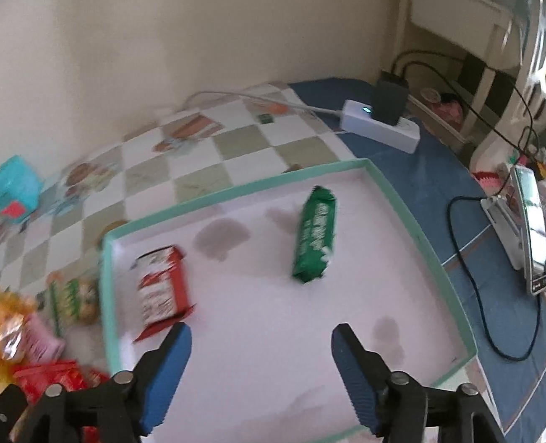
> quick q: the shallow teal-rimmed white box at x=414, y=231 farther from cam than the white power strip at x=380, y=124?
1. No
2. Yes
1
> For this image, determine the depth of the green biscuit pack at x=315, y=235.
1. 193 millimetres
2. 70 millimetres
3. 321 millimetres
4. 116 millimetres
1
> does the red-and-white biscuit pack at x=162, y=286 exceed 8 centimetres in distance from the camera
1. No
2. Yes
2
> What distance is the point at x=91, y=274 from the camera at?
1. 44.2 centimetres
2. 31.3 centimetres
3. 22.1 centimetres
3
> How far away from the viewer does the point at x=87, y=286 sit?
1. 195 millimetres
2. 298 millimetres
1
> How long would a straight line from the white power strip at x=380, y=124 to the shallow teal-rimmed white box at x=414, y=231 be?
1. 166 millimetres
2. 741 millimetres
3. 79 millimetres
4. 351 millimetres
1
